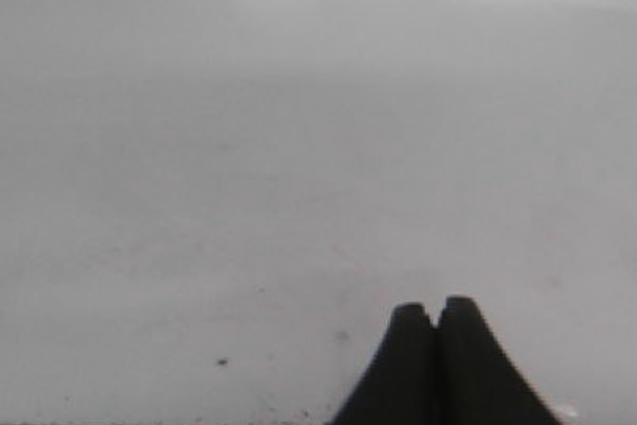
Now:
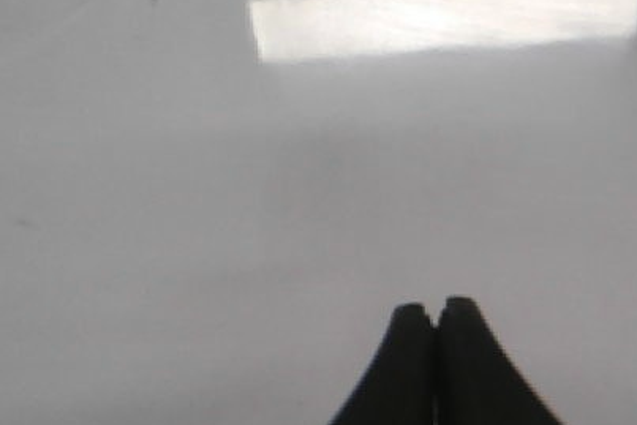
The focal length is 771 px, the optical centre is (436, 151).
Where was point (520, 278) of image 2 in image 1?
[485, 29]
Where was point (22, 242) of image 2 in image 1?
out of view
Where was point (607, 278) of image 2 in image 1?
[587, 34]
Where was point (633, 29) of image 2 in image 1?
out of view
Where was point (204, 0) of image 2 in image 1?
out of view
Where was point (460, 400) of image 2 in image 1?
on the gripper
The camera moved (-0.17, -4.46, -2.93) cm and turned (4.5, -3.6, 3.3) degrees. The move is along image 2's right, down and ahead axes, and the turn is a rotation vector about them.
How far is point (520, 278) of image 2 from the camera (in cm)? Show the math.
In image 1: (485, 29)
Lens distortion: small
With the camera's turn undone = (485, 29) rotated by (-4.5, 3.6, -3.3) degrees = (528, 86)
Shift in y = 86 - 278 = -192 px
Pixels from centre = 86 - 151 = -65 px
Depth = (focal length * move down - pixels from centre * move ahead) / shift = (771 * (-4.46) - (-65) * (-2.93)) / (-192) = (-3438.66 - 190.45) / (-192) = -3629.11 / (-192) = 18.9 cm
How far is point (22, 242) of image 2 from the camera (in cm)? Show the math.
In image 1: out of view, so can't triangulate
Depth ≈ 19.4 cm
